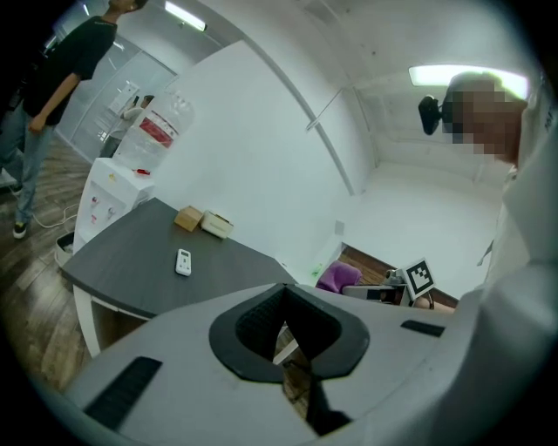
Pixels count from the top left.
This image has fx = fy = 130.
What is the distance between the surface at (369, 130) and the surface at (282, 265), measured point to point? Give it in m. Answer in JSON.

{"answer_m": 2.33}

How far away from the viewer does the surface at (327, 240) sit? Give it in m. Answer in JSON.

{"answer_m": 1.84}

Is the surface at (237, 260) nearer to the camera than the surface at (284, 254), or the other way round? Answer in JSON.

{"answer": "surface at (237, 260)"}

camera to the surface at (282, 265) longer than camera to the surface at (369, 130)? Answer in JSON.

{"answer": false}

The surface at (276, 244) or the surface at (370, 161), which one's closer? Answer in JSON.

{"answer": "surface at (276, 244)"}

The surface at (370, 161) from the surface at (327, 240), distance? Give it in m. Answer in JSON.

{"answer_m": 1.54}

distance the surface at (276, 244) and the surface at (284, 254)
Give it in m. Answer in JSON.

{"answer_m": 0.19}

